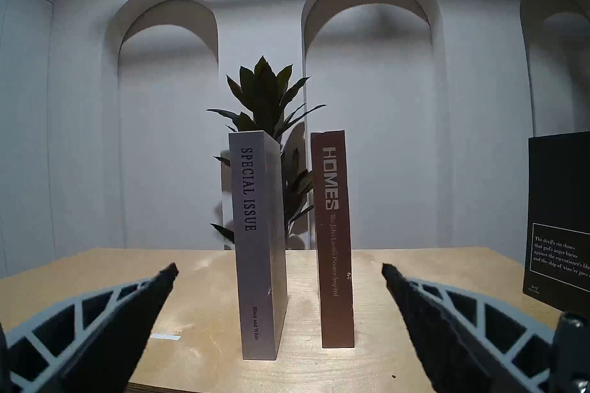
max dimension of the brown book at pixel (333, 234): 269 mm
the brown book at pixel (333, 234) span across: 41 mm
closest between the brown book at pixel (333, 234) and the leafy plant at pixel (264, 91): the brown book
